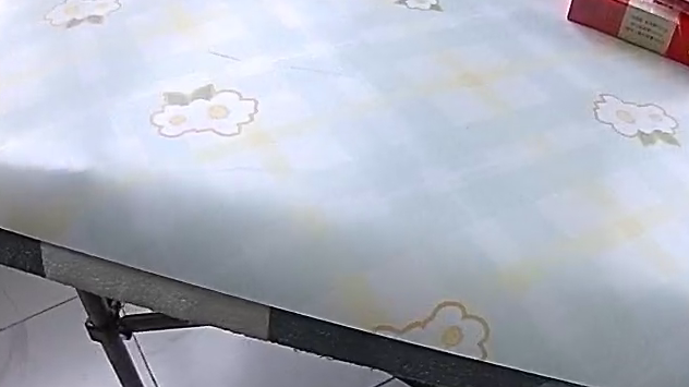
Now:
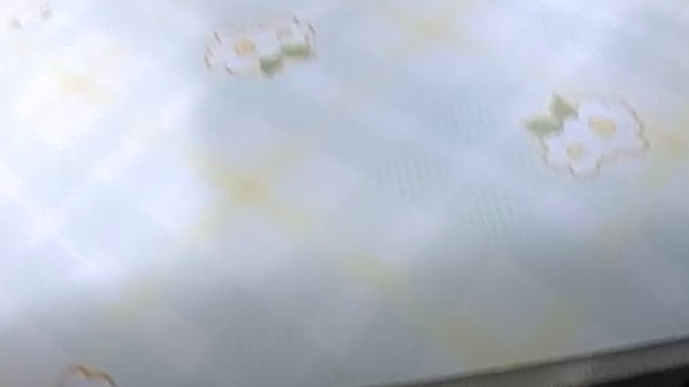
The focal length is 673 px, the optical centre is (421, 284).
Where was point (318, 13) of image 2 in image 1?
[681, 114]
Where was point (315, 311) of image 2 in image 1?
[669, 337]
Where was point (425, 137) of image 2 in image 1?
out of view
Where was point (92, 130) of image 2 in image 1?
[489, 122]
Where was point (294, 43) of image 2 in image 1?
[664, 129]
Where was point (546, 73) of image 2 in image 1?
out of view
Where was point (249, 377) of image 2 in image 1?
[606, 368]
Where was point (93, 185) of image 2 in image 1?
[490, 166]
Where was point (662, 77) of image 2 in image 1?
out of view
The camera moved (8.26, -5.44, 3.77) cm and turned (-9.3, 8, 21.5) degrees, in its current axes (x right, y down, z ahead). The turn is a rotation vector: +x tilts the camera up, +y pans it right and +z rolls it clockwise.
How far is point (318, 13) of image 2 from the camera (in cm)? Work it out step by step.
Match in image 1: (681, 114)
Lens distortion: too large to triangulate
Depth ≈ 26.9 cm
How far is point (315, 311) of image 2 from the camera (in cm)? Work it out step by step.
Match in image 1: (669, 337)
Lens distortion: too large to triangulate
Depth ≈ 20.0 cm
